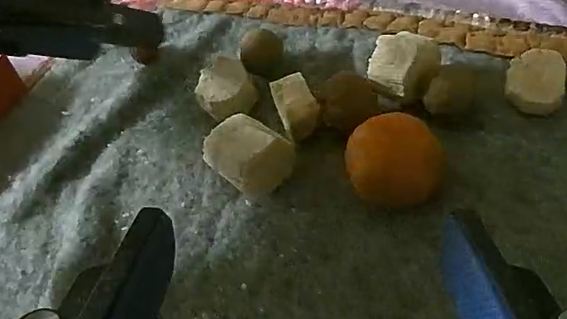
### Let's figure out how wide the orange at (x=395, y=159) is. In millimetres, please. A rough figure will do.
approximately 34 mm

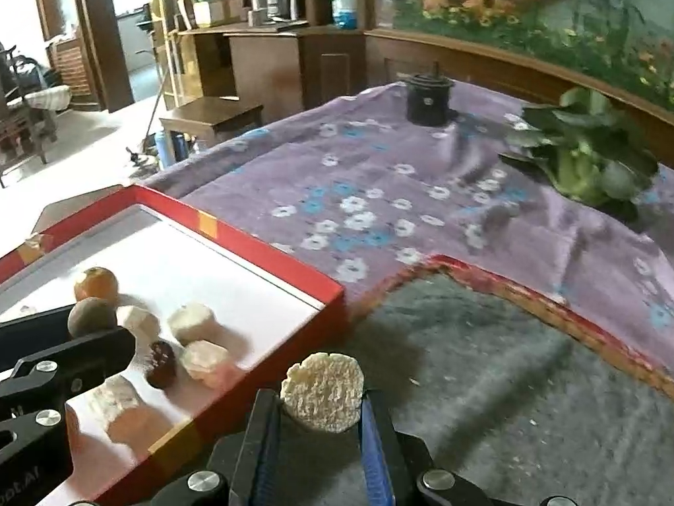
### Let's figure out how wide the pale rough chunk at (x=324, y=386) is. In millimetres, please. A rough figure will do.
approximately 24 mm

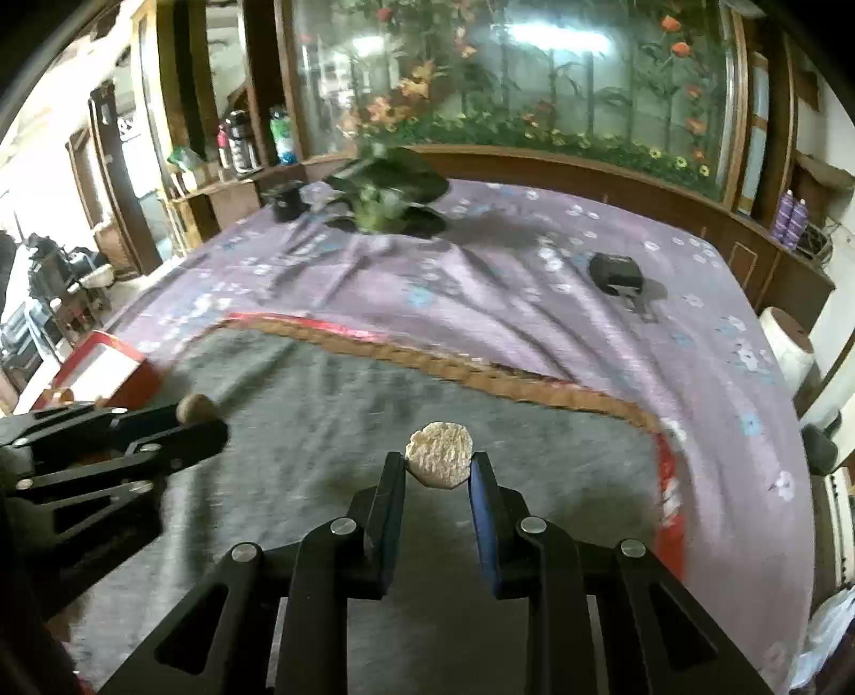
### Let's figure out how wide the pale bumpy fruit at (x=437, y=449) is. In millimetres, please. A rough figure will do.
approximately 24 mm

